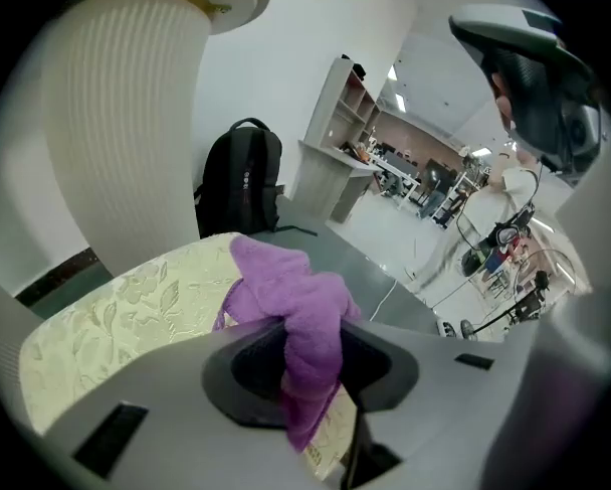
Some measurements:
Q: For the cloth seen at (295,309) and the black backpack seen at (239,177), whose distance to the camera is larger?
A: black backpack
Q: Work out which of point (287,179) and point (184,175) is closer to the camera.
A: point (184,175)
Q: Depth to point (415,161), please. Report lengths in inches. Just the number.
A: 159.2
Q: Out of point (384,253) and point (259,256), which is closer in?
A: point (259,256)
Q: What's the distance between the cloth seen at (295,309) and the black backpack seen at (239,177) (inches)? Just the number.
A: 20.8
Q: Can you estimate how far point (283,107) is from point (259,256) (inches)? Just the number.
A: 35.3
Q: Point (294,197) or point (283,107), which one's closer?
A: point (283,107)
